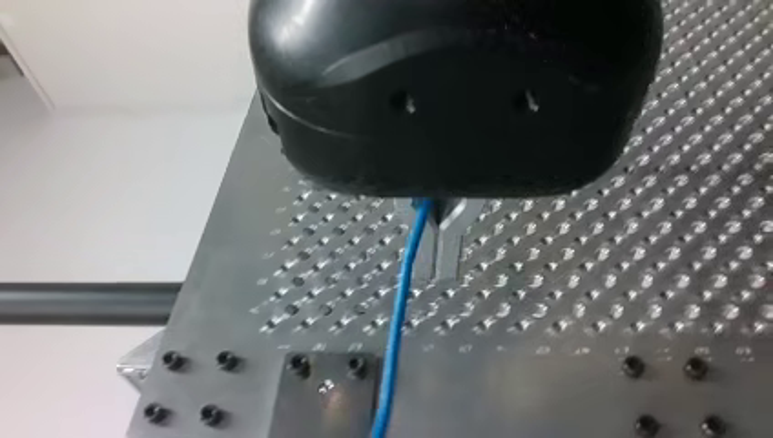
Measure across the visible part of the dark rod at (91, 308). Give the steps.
Real span ≈ 2.7 cm
Edge pixels: (91, 283), (91, 323)
Apparent span = 323 - 283 = 40 px
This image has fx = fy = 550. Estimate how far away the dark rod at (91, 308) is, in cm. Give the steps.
Depth = focal length × real span / apparent span = 550 × 2.7 / 40 = 37.1 cm
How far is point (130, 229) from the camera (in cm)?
134.5
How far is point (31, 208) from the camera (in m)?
1.418
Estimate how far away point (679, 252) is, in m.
0.324
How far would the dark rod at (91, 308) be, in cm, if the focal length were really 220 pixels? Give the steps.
Depth = focal length × real span / apparent span = 220 × 2.7 / 40 = 14.8 cm
